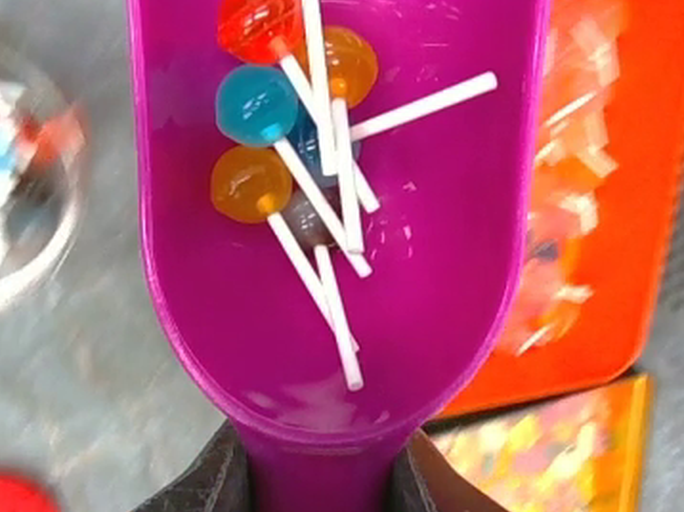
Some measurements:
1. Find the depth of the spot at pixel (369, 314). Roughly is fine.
12 centimetres.
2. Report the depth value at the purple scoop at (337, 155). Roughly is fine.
12 centimetres.
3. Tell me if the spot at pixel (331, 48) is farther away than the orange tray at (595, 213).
No.
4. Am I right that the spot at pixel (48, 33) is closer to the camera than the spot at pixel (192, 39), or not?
No.
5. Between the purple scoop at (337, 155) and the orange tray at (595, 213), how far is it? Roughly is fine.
30 centimetres.
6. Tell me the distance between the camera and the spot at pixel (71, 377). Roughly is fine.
31 centimetres.
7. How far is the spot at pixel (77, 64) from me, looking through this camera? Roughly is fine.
28 centimetres.
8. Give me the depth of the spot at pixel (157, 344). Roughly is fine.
32 centimetres.
